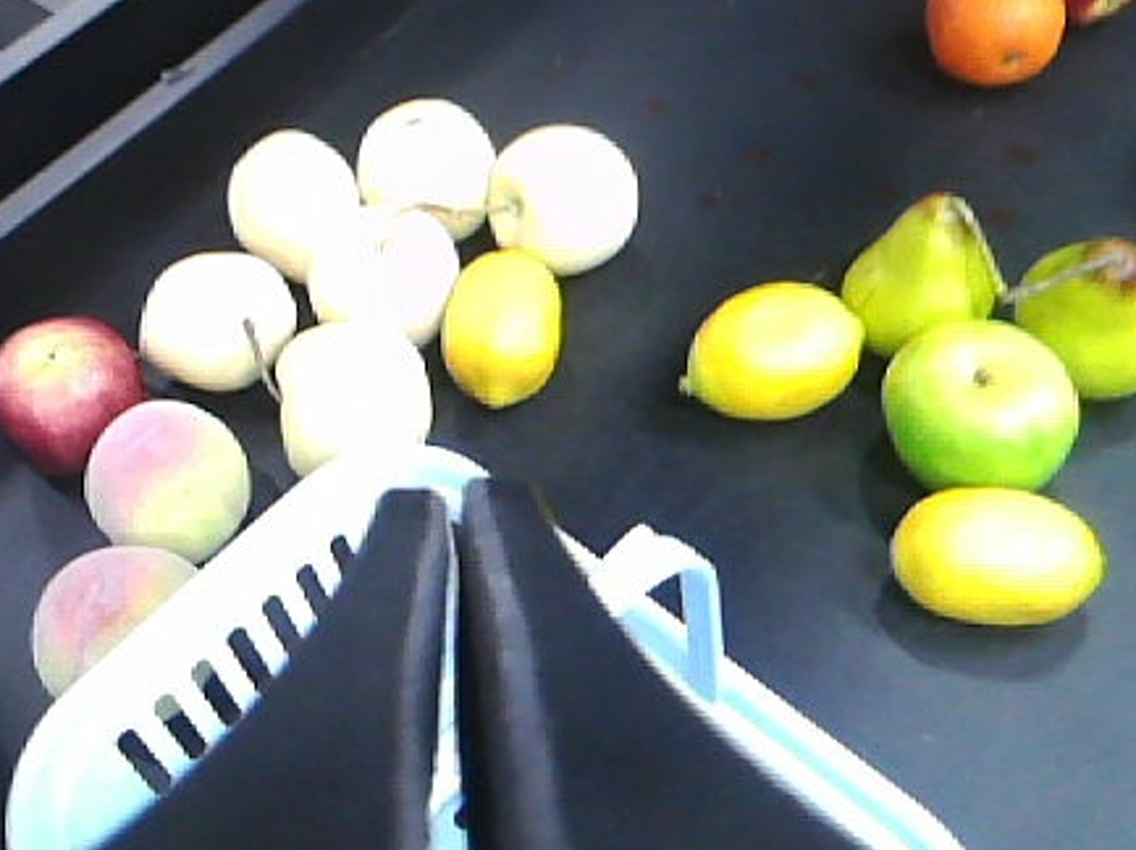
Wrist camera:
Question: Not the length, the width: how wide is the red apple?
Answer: 73 millimetres.

